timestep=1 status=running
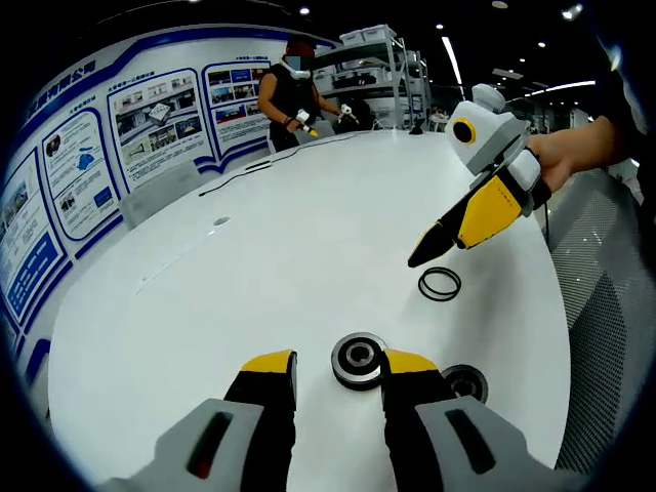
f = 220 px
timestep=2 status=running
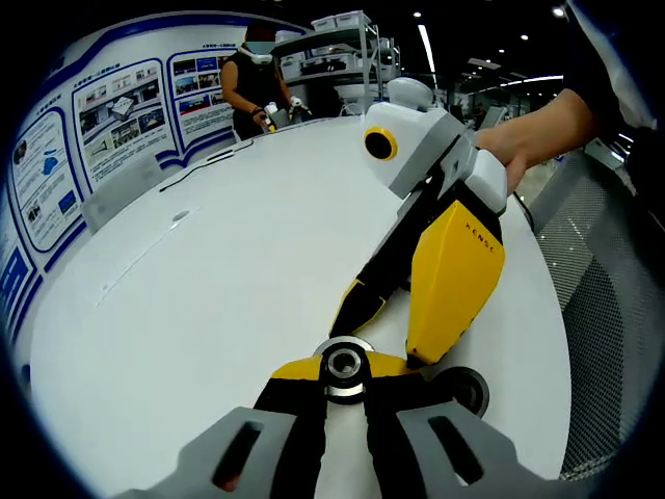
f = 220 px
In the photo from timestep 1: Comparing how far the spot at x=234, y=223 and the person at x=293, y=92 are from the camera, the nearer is the spot at x=234, y=223.
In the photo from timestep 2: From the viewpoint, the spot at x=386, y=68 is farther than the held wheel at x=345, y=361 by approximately 221.8 centimeters.
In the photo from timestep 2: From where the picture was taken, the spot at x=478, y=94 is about 411.2 centimeters away.
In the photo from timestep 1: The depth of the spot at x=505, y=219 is 9.3 centimeters.
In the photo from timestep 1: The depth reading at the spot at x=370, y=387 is 13.0 centimeters.
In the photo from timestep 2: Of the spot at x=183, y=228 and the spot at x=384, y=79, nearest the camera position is the spot at x=183, y=228.
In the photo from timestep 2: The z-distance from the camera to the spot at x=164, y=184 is 62.6 centimeters.
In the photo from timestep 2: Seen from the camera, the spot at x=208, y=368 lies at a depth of 13.2 centimeters.
